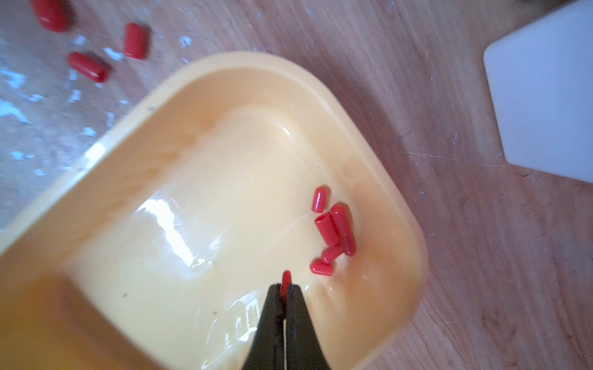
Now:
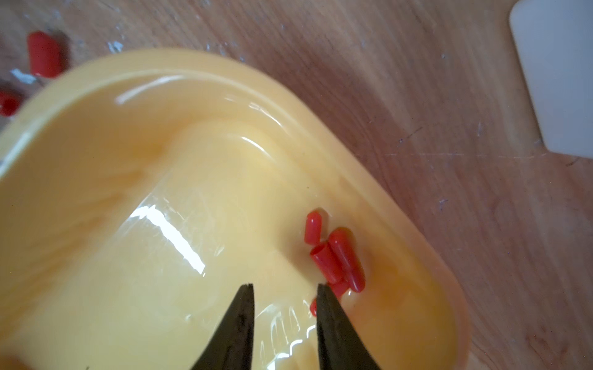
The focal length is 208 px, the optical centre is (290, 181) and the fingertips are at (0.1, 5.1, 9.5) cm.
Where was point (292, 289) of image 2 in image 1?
[296, 249]
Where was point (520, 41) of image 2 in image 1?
[490, 74]
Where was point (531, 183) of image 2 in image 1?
[493, 187]
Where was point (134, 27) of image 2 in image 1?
[201, 27]
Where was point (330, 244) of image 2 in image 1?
[331, 215]
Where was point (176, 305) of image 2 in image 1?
[203, 251]
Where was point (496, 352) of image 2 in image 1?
[456, 327]
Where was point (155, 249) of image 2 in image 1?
[193, 202]
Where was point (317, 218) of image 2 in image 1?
[323, 193]
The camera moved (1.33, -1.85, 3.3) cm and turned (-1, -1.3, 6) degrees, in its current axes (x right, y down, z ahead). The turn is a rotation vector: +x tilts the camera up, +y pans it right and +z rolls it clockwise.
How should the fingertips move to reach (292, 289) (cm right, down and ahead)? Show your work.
In image 1: (296, 249)
Lens distortion: small
Without the rotation = (296, 249) rotated by (1, 1.3, -6) degrees = (308, 244)
Disparity in y = 244 - 289 = -45 px
Pixels from centre = 244 - 181 = 63 px
Depth = (focal length * move down - pixels from centre * move ahead) / disparity = (208 * (-1.85) - 63 * 3.3) / (-45) = (-384.8 - 207.9) / (-45) = -592.7 / (-45) = 13.2 cm
Right of the camera ~ 0.1 cm
Down from the camera ~ 6.4 cm
From the fingertips = (right, down, depth) - fingertips = (0.1, 6.4, 13.2) - (0.1, 5.1, 9.5) = (0.0, 1.3, 3.7) cm
Would the fingertips close on that exact spot? no
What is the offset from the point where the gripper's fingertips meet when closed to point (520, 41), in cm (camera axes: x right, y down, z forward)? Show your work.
In image 1: (490, 74)
Lens distortion: small
Without the rotation = (490, 74) rotated by (1, 1.3, -6) degrees = (488, 46)
Disparity in x = 488 - 520 = -32 px
Pixels from centre = 488 - 290 = 198 px
Depth = (focal length * move right - pixels from centre * move ahead) / disparity = (208 * 1.33 - 198 * 3.3) / (-32) = (276.64 - 653.4) / (-32) = -376.76 / (-32) = 11.8 cm
Right of the camera ~ 13.1 cm
Down from the camera ~ -7.4 cm
From the fingertips = (right, down, depth) - fingertips = (13.1, -7.4, 11.8) - (0.1, 5.1, 9.5) = (13.0, -12.5, 2.3) cm
Would the fingertips close on that exact spot? no
